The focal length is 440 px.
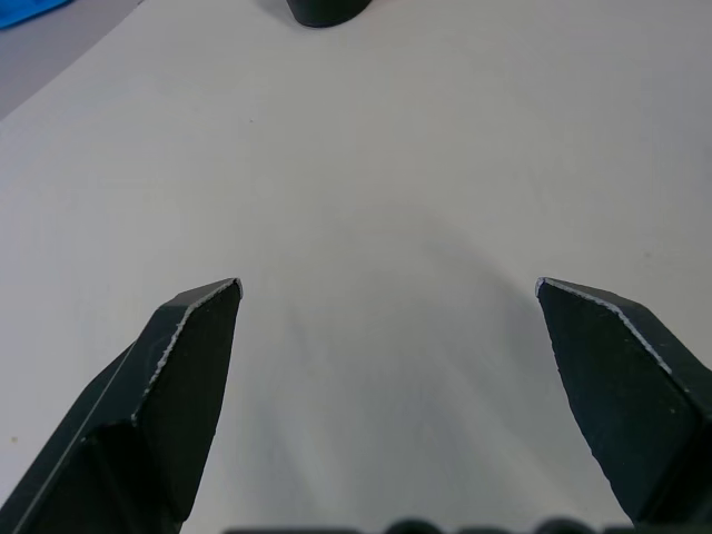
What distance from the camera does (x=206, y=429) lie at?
76 millimetres

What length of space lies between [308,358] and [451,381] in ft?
0.16

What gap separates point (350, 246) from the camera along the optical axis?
0.17 meters

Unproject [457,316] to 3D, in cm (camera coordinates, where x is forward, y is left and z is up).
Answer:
(14.5, -3.3, -1.7)

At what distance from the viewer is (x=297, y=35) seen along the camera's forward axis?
0.827 ft

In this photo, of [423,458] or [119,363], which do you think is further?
[423,458]

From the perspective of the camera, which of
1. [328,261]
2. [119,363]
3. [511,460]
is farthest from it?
[328,261]

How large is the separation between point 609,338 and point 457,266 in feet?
0.26

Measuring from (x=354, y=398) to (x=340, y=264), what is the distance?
50 millimetres

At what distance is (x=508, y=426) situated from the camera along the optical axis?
12.5 cm

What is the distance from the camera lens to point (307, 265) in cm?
17.3

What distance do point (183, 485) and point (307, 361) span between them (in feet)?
0.29

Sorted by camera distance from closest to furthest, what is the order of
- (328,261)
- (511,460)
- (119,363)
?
(119,363) → (511,460) → (328,261)

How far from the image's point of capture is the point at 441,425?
0.13 metres

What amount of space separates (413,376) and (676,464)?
87 millimetres

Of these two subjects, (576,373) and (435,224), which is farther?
(435,224)

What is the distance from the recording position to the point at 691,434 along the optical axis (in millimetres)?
58

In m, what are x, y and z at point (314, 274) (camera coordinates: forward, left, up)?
(0.170, 0.016, -0.003)

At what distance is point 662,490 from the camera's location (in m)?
0.06

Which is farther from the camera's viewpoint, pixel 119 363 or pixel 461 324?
pixel 461 324

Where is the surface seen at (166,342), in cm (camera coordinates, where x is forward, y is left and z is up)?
(6.7, 2.9, -1.2)

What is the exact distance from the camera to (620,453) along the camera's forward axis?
71mm

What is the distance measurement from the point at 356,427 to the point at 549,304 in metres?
0.07
